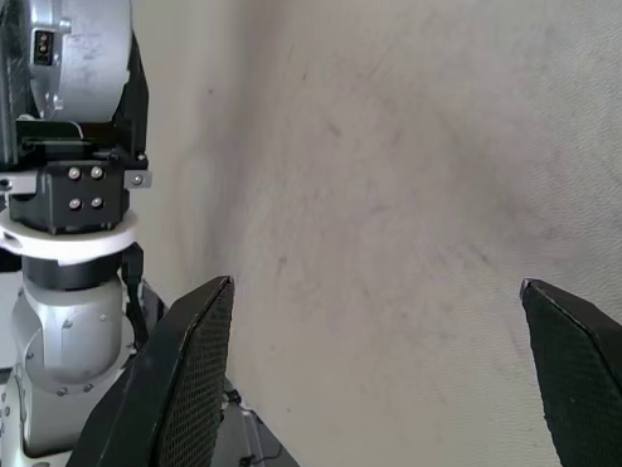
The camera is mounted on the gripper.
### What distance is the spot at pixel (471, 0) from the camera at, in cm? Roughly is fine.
15 centimetres.

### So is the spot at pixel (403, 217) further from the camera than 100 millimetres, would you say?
Yes.

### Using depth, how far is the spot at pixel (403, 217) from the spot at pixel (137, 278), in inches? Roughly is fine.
7 inches.

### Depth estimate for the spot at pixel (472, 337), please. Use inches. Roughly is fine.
6 inches.

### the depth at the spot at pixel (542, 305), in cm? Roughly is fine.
9 centimetres.

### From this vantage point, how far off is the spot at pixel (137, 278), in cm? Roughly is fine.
29 centimetres.

